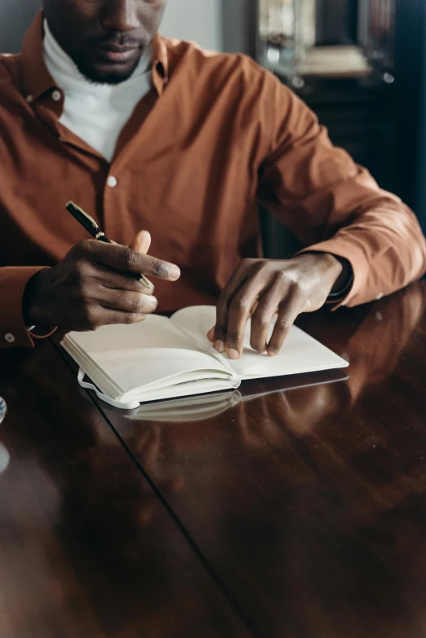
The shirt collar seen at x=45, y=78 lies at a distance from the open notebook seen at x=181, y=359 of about 51 cm.
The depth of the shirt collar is 141 cm.
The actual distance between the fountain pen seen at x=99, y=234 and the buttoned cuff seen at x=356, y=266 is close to 30 cm.
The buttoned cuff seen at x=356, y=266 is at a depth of 125 cm.
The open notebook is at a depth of 107 cm.
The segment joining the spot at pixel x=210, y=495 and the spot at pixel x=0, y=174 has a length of 67 cm.
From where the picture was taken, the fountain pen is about 113 cm away.
